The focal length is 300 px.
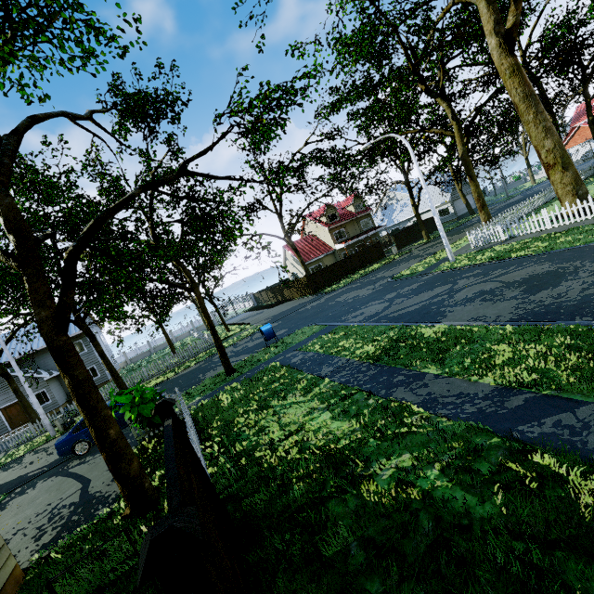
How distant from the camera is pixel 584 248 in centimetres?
1118

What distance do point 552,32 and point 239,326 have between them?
119ft

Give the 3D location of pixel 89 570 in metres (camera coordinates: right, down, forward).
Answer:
(-3.79, 5.00, 5.43)

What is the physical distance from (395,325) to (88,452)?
557 inches

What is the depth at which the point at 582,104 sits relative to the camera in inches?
2251

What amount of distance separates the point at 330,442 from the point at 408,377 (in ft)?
8.90

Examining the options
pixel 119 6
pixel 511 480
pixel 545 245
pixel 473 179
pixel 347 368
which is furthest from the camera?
pixel 473 179

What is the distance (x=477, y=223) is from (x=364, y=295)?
19899mm

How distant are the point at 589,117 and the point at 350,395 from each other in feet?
110

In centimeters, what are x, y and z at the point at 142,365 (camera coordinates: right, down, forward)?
(-1806, 797, 3472)

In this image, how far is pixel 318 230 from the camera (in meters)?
41.8

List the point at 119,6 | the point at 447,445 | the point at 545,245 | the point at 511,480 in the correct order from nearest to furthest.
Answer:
the point at 511,480 → the point at 447,445 → the point at 119,6 → the point at 545,245

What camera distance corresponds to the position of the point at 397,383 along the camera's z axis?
7.35 meters

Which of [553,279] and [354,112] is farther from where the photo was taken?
[354,112]

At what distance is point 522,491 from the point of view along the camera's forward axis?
3.46 metres

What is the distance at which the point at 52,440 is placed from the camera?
18.7 meters

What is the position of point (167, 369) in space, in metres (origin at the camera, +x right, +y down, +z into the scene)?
(-10.93, 6.15, 25.06)

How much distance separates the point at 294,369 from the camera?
11.6 meters

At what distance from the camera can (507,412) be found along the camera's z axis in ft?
16.4

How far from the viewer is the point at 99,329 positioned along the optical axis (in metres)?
40.2

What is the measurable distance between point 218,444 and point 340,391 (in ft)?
11.8

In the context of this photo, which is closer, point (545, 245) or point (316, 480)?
point (316, 480)
